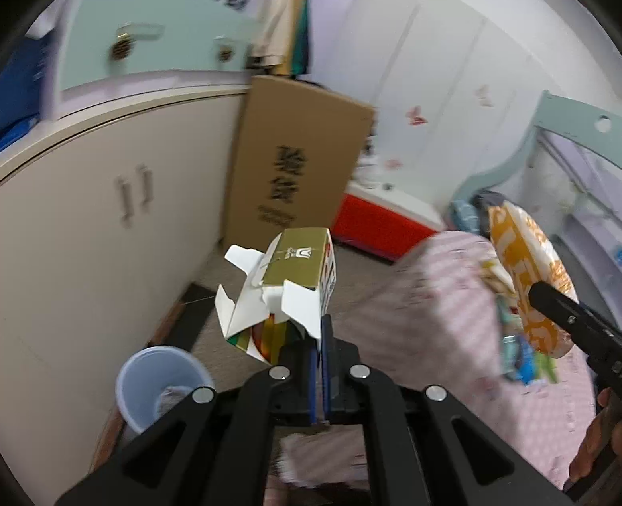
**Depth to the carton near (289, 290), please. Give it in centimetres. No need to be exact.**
Close to 10 centimetres.

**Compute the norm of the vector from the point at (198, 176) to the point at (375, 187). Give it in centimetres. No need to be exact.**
Around 99 centimetres, point to point.

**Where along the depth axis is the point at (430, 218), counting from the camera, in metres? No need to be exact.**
The camera is 1.29 metres from the point at (430, 218).

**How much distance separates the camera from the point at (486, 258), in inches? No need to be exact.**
About 15 inches.

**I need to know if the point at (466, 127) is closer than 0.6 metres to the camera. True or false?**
false

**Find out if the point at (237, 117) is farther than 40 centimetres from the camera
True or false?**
true

